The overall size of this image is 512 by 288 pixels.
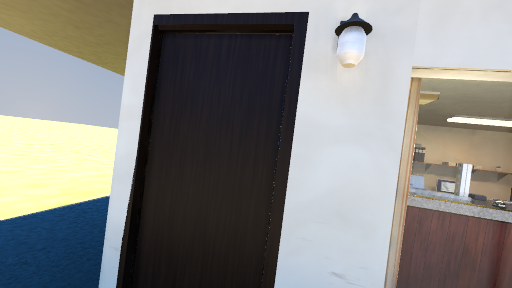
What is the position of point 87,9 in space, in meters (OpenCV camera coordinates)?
(-1.738, -1.387, 2.264)

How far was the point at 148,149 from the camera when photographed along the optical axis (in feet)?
4.473

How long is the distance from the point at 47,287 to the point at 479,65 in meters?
3.142

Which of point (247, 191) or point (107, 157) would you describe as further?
point (107, 157)

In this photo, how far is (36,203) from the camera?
3.515 m

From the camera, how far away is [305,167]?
3.538ft

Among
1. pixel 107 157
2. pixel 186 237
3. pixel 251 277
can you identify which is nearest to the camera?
pixel 251 277

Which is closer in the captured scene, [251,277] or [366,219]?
[366,219]

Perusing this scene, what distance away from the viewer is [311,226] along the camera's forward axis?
1065 millimetres

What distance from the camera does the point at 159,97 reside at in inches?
53.76

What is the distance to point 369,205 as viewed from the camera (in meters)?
1.008

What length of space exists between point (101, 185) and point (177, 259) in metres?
4.791

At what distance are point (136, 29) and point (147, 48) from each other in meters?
0.148

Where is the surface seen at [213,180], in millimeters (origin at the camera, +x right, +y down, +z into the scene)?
(-246, 211, 1269)

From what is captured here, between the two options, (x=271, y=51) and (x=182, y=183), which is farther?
(x=182, y=183)

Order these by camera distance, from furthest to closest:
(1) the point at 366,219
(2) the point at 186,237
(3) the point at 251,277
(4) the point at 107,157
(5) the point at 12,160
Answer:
(4) the point at 107,157 → (5) the point at 12,160 → (2) the point at 186,237 → (3) the point at 251,277 → (1) the point at 366,219

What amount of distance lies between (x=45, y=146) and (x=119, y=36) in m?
11.101

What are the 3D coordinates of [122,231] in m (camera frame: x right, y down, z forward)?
(-0.801, 0.525, 1.317)

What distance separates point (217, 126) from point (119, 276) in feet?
3.526

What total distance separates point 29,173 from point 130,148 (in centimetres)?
612.9

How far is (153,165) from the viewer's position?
53.69 inches

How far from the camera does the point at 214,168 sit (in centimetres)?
126.9

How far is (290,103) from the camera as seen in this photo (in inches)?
43.42
